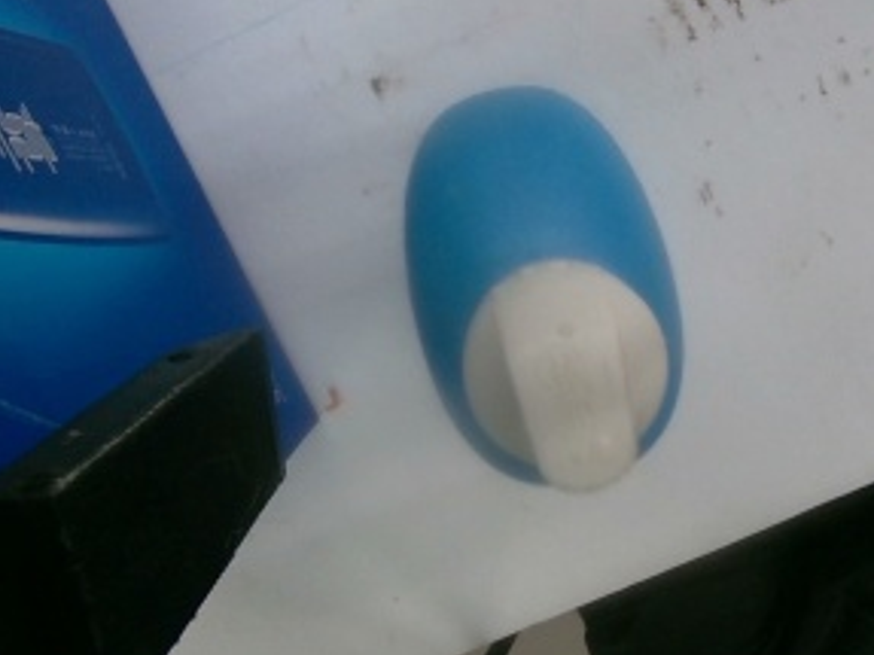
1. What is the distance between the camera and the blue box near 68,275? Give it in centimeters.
approximately 17.2 centimeters
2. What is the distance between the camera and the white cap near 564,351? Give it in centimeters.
approximately 9.7 centimeters
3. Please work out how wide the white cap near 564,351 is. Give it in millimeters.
approximately 32 millimeters
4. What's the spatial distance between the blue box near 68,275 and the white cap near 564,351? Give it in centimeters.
approximately 14.9 centimeters
